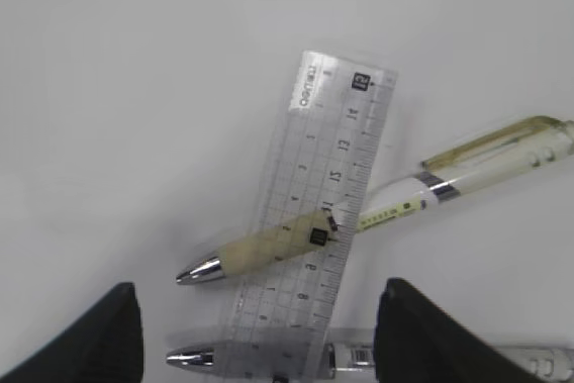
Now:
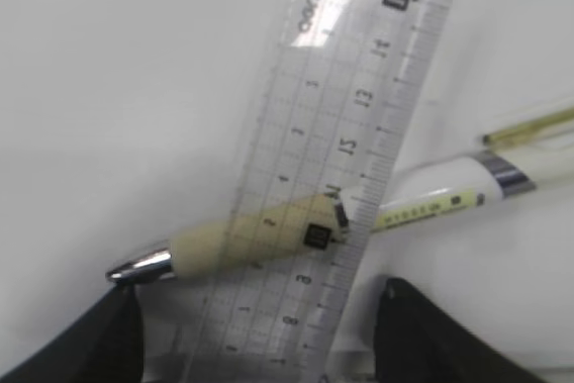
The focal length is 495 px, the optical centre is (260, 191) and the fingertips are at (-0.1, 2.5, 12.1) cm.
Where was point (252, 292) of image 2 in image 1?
[276, 277]
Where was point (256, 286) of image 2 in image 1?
[278, 273]
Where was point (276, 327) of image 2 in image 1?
[293, 302]
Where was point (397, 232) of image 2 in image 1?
[371, 231]
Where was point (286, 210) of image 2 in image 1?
[297, 220]
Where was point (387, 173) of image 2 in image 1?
[362, 192]
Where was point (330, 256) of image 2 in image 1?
[328, 250]
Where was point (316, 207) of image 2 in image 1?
[317, 217]
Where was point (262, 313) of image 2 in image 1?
[283, 292]
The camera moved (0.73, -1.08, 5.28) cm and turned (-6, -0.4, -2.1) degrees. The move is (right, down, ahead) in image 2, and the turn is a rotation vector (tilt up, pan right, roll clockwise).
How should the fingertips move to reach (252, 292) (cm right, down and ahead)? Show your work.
Match in image 1: (276, 277)
Lens distortion: small
Corrected for the turn = (276, 277) rotated by (6, 0.4, 2.1) degrees = (277, 225)
Parallax in y = 225 - 292 = -67 px
Pixels from centre = 225 - 191 = 34 px
Depth = (focal length * move down - pixels from centre * move ahead) / parallax = (495 * (-1.08) - 34 * 5.28) / (-67) = (-534.6 - 179.52) / (-67) = -714.12 / (-67) = 10.7 cm
Right of the camera = (x - centre x) * depth / focal length = (252 - 260) * 10.7 / 495 = -0.2 cm
Down from the camera = (y - centre y) * depth / focal length = (292 - 191) * 10.7 / 495 = 2.2 cm
From the fingertips = (right, down, depth) - fingertips = (-0.2, 2.2, 10.7) - (-0.1, 2.5, 12.1) = (-0.1, -0.3, -1.4) cm
Between the fingers? yes
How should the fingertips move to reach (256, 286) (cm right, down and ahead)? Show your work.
Match in image 1: (278, 273)
Lens distortion: small
Corrected for the turn = (278, 273) rotated by (6, 0.4, 2.1) degrees = (279, 221)
Parallax in y = 221 - 286 = -65 px
Pixels from centre = 221 - 191 = 30 px
Depth = (focal length * move down - pixels from centre * move ahead) / parallax = (495 * (-1.08) - 30 * 5.28) / (-65) = (-534.6 - 158.4) / (-65) = -693 / (-65) = 10.7 cm
Right of the camera = (x - centre x) * depth / focal length = (256 - 260) * 10.7 / 495 = -0.1 cm
Down from the camera = (y - centre y) * depth / focal length = (286 - 191) * 10.7 / 495 = 2.1 cm
From the fingertips = (right, down, depth) - fingertips = (-0.1, 2.1, 10.7) - (-0.1, 2.5, 12.1) = (0.0, -0.4, -1.4) cm
Between the fingers? maybe
